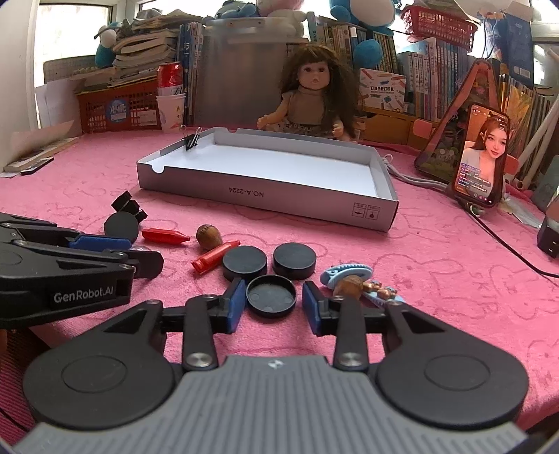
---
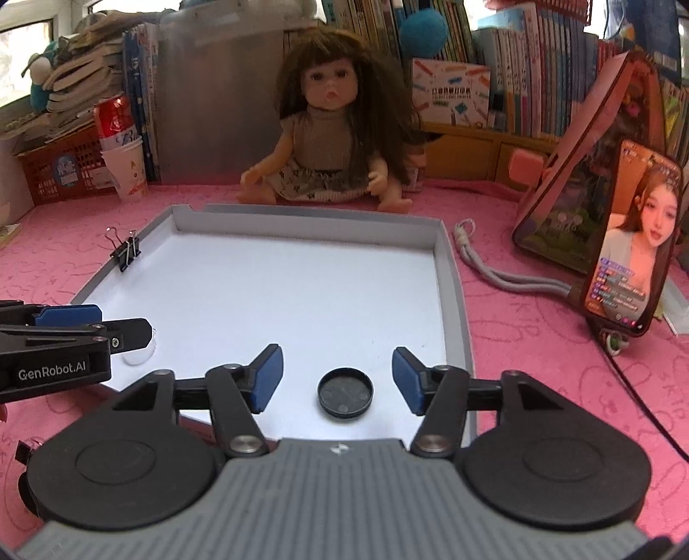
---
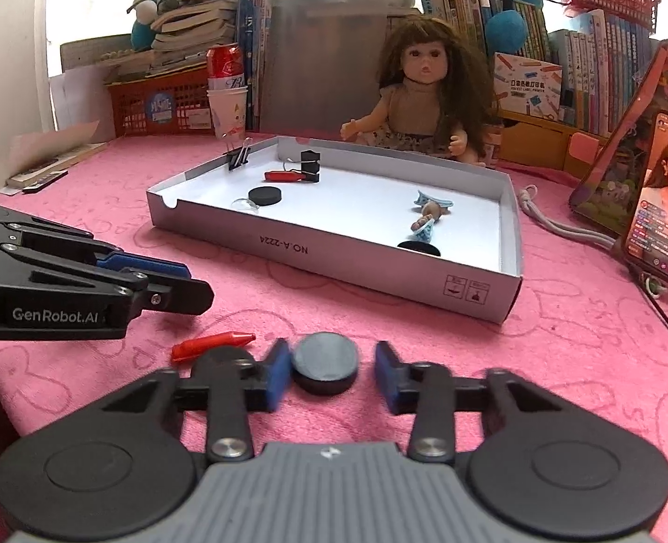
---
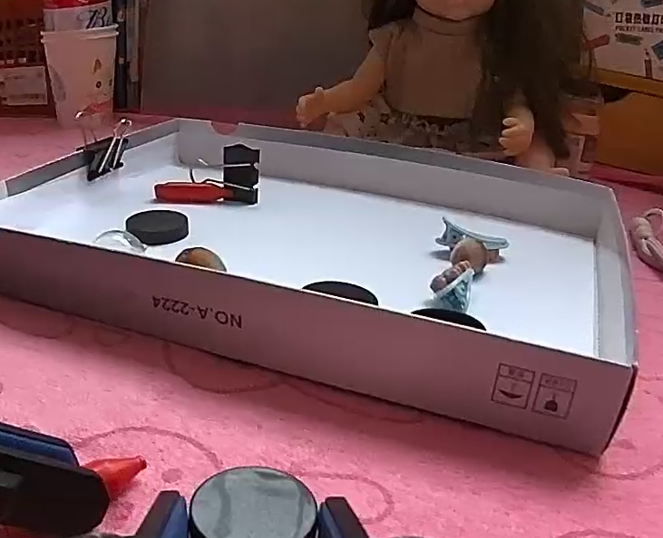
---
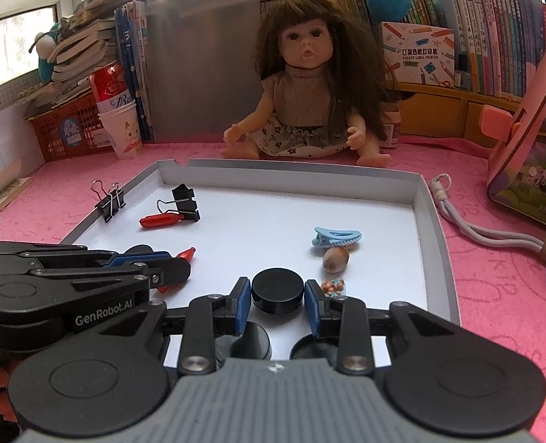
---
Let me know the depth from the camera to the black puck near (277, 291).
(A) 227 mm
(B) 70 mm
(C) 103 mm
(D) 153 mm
(D) 153 mm

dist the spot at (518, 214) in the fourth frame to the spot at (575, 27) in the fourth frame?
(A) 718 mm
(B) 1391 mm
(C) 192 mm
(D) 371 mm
(C) 192 mm

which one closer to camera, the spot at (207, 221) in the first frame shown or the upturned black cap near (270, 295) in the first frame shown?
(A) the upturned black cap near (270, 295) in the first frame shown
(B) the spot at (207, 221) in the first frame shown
(A) the upturned black cap near (270, 295) in the first frame shown

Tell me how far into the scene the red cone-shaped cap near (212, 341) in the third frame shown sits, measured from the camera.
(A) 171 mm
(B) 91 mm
(A) 171 mm

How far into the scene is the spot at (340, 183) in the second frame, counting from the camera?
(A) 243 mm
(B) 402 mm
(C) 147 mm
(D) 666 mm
(B) 402 mm

